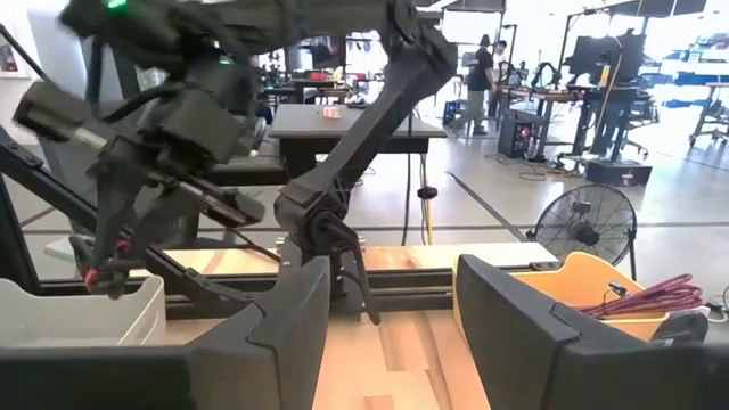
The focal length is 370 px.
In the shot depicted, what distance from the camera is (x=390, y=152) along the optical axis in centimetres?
98.0

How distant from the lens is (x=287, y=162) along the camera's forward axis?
93.8 cm

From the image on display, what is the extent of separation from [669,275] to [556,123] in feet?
9.080

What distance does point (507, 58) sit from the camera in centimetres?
450.6

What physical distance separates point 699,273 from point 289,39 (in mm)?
2865

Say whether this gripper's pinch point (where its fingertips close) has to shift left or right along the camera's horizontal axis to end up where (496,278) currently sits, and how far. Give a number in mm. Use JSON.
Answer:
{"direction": "right", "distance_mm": 22}

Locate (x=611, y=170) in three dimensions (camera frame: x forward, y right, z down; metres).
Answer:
(3.607, 2.470, -0.364)

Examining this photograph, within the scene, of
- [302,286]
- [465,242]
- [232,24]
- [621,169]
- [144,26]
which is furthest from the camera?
[621,169]

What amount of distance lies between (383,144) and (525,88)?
4.374 metres

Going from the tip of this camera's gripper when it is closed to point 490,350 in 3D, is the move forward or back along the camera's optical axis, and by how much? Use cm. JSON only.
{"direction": "back", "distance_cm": 2.5}

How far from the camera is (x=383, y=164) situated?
4222 millimetres

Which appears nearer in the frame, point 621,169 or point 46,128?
point 46,128

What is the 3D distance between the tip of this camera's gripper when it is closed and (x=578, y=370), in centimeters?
5.8

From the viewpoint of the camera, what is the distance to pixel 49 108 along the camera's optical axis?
0.247 metres

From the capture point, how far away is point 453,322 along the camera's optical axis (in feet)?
1.521

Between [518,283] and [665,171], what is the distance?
5.291 m

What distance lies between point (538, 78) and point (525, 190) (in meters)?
1.493

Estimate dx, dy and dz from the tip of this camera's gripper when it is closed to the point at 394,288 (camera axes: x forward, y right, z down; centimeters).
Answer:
(40.1, 3.6, 9.4)

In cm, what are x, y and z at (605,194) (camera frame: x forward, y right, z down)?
(194.4, 130.0, -6.9)

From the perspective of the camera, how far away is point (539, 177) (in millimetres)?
3957

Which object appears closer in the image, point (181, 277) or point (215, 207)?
point (215, 207)

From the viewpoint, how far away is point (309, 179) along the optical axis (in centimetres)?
44.1

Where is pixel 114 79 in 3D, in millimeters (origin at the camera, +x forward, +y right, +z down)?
(4115, -2780, -1443)

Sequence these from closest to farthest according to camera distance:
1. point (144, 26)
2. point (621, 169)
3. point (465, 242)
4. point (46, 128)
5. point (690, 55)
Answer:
point (46, 128) < point (144, 26) < point (465, 242) < point (621, 169) < point (690, 55)

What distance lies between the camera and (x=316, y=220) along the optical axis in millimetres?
429

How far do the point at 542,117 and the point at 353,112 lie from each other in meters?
3.848

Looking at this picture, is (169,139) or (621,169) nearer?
(169,139)
